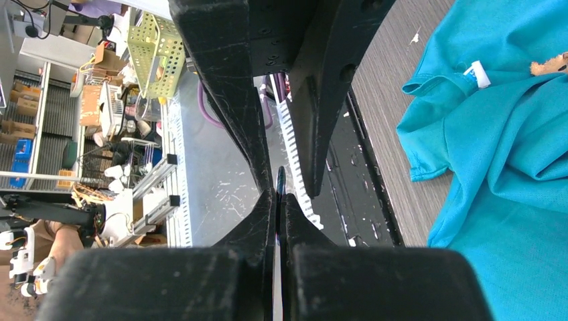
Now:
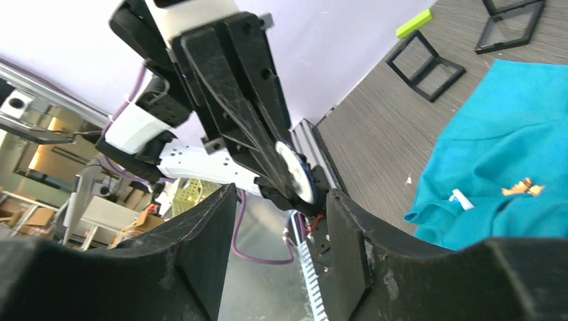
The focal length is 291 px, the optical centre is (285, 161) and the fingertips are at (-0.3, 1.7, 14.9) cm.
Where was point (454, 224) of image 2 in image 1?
[462, 104]
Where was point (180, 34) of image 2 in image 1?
out of view
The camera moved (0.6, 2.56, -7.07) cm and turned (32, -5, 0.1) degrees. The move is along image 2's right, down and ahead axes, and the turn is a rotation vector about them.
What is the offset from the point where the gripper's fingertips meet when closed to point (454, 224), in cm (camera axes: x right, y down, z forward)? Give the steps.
Same point in image 1: (462, 104)
Lens distortion: small
With the camera's turn undone = (462, 104) rotated by (-32, 5, -0.1) degrees = (510, 274)
Shift in x = 510 − 454 = 56 px
Pixels from centre = 510 − 285 = 225 px
Depth = (focal length × move right − pixels from centre × move ahead) / shift = (291 × 0.6 − 225 × (-7.07)) / 56 = (174.6 − (-1590.75)) / 56 = 1765.35 / 56 = 31.5 cm
Right of the camera ≈ 18.5 cm
Down from the camera ≈ 6.9 cm
From the fingertips = (right, down, depth) − fingertips = (18.5, 6.9, 31.5) − (-0.3, 1.7, 14.9) = (18.8, 5.2, 16.6) cm
If I closed now, would that point be between the fingertips? no
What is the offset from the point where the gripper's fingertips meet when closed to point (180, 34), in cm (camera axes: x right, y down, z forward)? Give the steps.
Same point in image 1: out of view, so can't triangulate
Estimated depth ≈ 19.2 cm
Right of the camera = (x − centre x) × depth / focal length = (180 − 285) × 19.2 / 291 = -6.9 cm
Down from the camera = (y − centre y) × depth / focal length = (34 − 161) × 19.2 / 291 = -8.4 cm
From the fingertips = (right, down, depth) − fingertips = (-6.9, -8.4, 19.2) − (-0.3, 1.7, 14.9) = (-6.6, -10.1, 4.3) cm
If I closed now, would that point be between the fingertips? no
